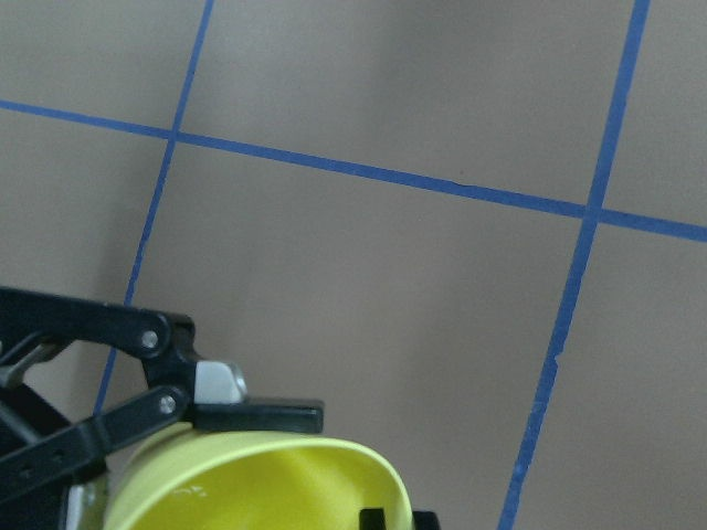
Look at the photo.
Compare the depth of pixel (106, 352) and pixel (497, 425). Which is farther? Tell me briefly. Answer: pixel (106, 352)
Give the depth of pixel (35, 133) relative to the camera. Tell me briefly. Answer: I'd say 617 mm.
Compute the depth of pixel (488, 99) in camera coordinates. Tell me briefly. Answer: I'd say 399 mm.
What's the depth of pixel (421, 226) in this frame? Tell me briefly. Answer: I'd say 410 mm.
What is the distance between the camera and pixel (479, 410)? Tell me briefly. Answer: Around 375 mm.
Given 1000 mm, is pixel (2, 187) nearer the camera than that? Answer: Yes
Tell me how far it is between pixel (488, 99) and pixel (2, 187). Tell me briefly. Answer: Approximately 590 mm.
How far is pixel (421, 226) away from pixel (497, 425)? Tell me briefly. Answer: About 160 mm.
